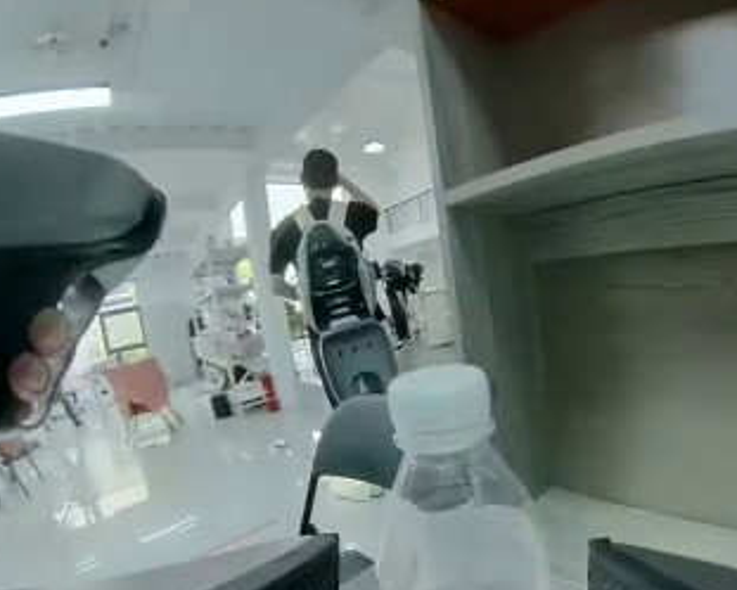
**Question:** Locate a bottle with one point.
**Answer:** 465,565

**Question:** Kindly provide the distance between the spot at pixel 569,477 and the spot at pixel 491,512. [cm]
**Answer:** 35.1 centimeters

